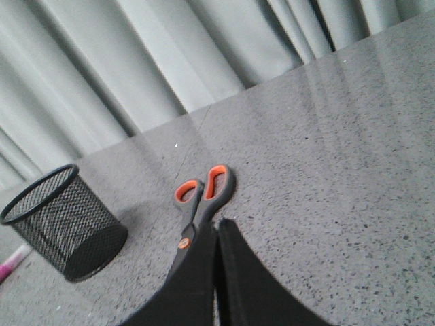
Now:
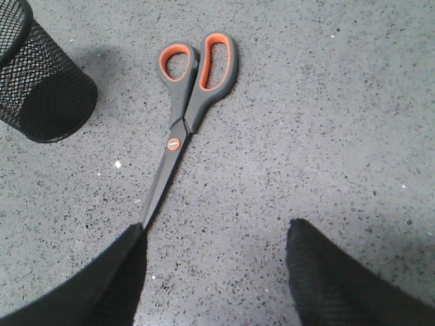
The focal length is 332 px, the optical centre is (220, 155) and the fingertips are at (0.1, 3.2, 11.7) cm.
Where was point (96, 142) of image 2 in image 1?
[122, 267]
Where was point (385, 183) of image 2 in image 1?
[373, 215]
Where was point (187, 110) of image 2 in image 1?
[195, 216]
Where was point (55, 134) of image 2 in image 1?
[90, 270]
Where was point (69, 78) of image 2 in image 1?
[109, 228]
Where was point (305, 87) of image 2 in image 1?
[289, 176]
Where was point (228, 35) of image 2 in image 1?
[224, 165]
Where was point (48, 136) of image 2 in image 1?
[84, 271]
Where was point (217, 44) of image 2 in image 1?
[219, 175]
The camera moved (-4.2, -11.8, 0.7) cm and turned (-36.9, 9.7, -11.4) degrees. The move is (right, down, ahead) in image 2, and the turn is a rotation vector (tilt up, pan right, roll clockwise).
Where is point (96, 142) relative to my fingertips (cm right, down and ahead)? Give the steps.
In image 1: (122, 267)
Lens distortion: small
Without the rotation = (122, 267) rotated by (36.9, -9.7, 11.4) degrees = (54, 16)
Shift in y = 16 − 142 = -126 px
Pixels from centre = 16 − 155 = -139 px
Depth = (focal length × move down − pixels from centre × move ahead) ÷ shift = (332 × (-11.8) − (-139) × 0.7) ÷ (-126) = (-3917.6 − (-97.3)) ÷ (-126) = -3820.3 ÷ (-126) = 30.3 cm
Right of the camera = (x − centre x) × depth ÷ focal length = (96 − 220) × 30.3 ÷ 332 = -11.3 cm
Down from the camera = (y − centre y) × depth ÷ focal length = (142 − 155) × 30.3 ÷ 332 = -1.2 cm
Offset = (right, down, depth) − fingertips = (-11.3, -1.2, 30.3) − (0.1, 3.2, 11.7) = (-11.4, -4.4, 18.6) cm
If I closed now, would that point be between the fingertips? no
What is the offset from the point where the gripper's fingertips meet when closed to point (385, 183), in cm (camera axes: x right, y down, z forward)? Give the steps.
In image 1: (373, 215)
Lens distortion: small
Without the rotation = (373, 215) rotated by (36.9, -9.7, 11.4) degrees = (323, 18)
Shift in y = 18 − 183 = -165 px
Pixels from centre = 18 − 155 = -137 px
Depth = (focal length × move down − pixels from centre × move ahead) ÷ shift = (332 × (-11.8) − (-137) × 0.7) ÷ (-165) = (-3917.6 − (-95.9)) ÷ (-165) = -3821.7 ÷ (-165) = 23.2 cm
Right of the camera = (x − centre x) × depth ÷ focal length = (385 − 220) × 23.2 ÷ 332 = 11.5 cm
Down from the camera = (y − centre y) × depth ÷ focal length = (183 − 155) × 23.2 ÷ 332 = 2.0 cm
Offset = (right, down, depth) − fingertips = (11.5, 2.0, 23.2) − (0.1, 3.2, 11.7) = (11.4, -1.2, 11.5) cm
If I closed now, would that point be between the fingertips? no
